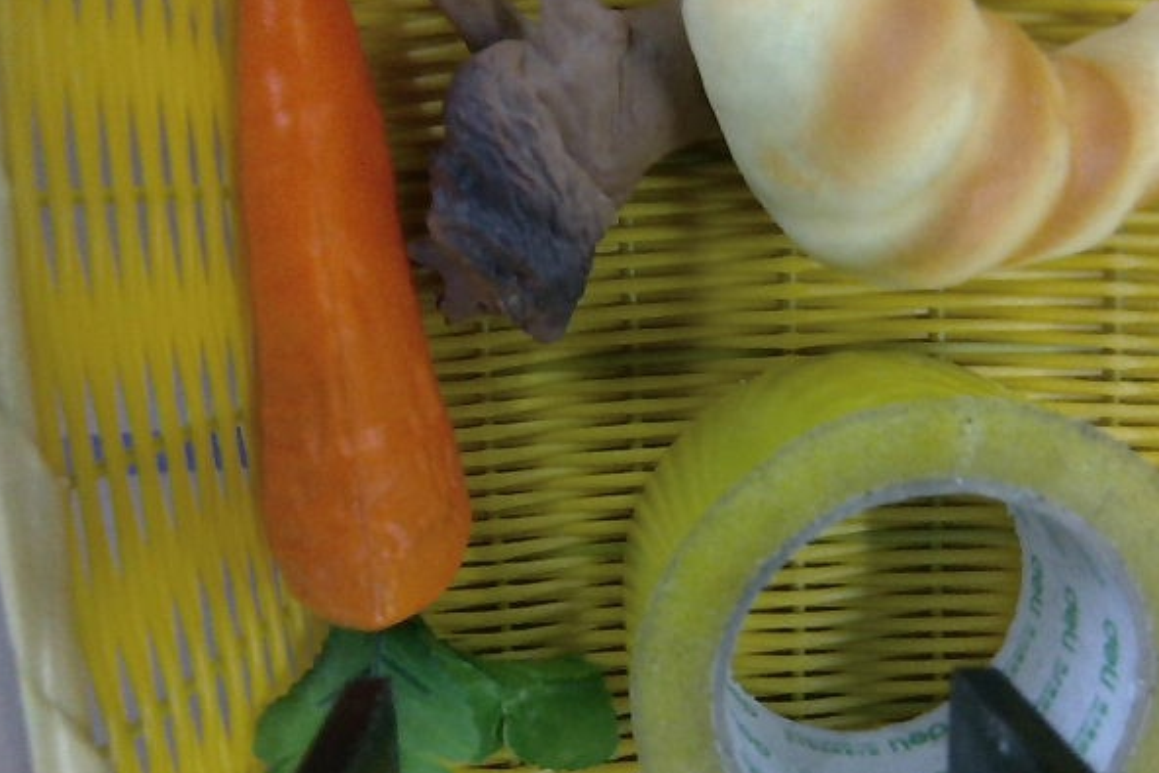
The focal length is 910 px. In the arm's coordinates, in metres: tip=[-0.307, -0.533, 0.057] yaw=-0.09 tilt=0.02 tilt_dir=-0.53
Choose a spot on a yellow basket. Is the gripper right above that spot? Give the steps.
Yellow basket: pixel (106, 286)
Where the gripper would land: (664, 682)
Offset right in the image ≈ -0.094 m
Offset up in the image ≈ 0.073 m
Image right, in the arm's axes = (cos(yaw), sin(yaw)) = (cos(-0.09), sin(-0.09)) = (0.996, -0.090)
Image up, in the arm's axes = (-sin(yaw), cos(yaw)) = (0.090, 0.996)
Move = offset right · image right + offset up · image up = -0.094 · (0.996, -0.090) + 0.073 · (0.090, 0.996) = (-0.087, 0.081) m
New position = tip + move = (-0.307, -0.533) + (-0.087, 0.081) = (-0.394, -0.452) m
Length of the move = √((-0.087)² + 0.081²) = 0.119 m
Lined up (within 0.02 m)? 0.119 ≥ 0.02, so no
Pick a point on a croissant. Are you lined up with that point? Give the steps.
Croissant: pixel (889, 90)
Where the gripper would land: (664, 682)
Offset right in the image ≈ 0.034 m
Offset up in the image ≈ 0.100 m
Image right, in the arm's axes = (cos(yaw), sin(yaw)) = (cos(-0.09), sin(-0.09)) = (0.996, -0.090)
Image up, in the arm's axes = (-sin(yaw), cos(yaw)) = (0.090, 0.996)
Move = offset right · image right + offset up · image up = 0.034 · (0.996, -0.090) + 0.100 · (0.090, 0.996) = (0.043, 0.097) m
New position = tip + move = (-0.307, -0.533) + (0.043, 0.097) = (-0.264, -0.436) m
Length of the move = √(0.043² + 0.097²) = 0.106 m
Lined up (within 0.02 m)? 0.106 ≥ 0.02, so no
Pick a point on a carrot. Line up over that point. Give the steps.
Carrot: pixel (339, 306)
Where the gripper would land: (664, 682)
Offset right in the image ≈ -0.059 m
Offset up in the image ≈ 0.068 m
Image right, in the arm's axes = (cos(yaw), sin(yaw)) = (cos(-0.09), sin(-0.09)) = (0.996, -0.090)
Image up, in the arm's axes = (-sin(yaw), cos(yaw)) = (0.090, 0.996)
Move = offset right · image right + offset up · image up = -0.059 · (0.996, -0.090) + 0.068 · (0.090, 0.996) = (-0.053, 0.073) m
New position = tip + move = (-0.307, -0.533) + (-0.053, 0.073) = (-0.360, -0.460) m
Length of the move = √((-0.053)² + 0.073²) = 0.090 m
Lined up to begin with (within 0.02 m)? 0.090 ≥ 0.02, so no
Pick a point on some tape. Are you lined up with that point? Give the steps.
Tape: pixel (889, 482)
Where the gripper would land: (664, 682)
Offset right in the image ≈ 0.039 m
Offset up in the image ≈ 0.037 m
Image right, in the arm's axes = (cos(yaw), sin(yaw)) = (cos(-0.09), sin(-0.09)) = (0.996, -0.090)
Image up, in the arm's axes = (-sin(yaw), cos(yaw)) = (0.090, 0.996)
Move = offset right · image right + offset up · image up = 0.039 · (0.996, -0.090) + 0.037 · (0.090, 0.996) = (0.042, 0.033) m
New position = tip + move = (-0.307, -0.533) + (0.042, 0.033) = (-0.265, -0.500) m
Length of the move = √(0.042² + 0.033²) = 0.053 m
Lined up (within 0.02 m)? 0.053 ≥ 0.02, so no
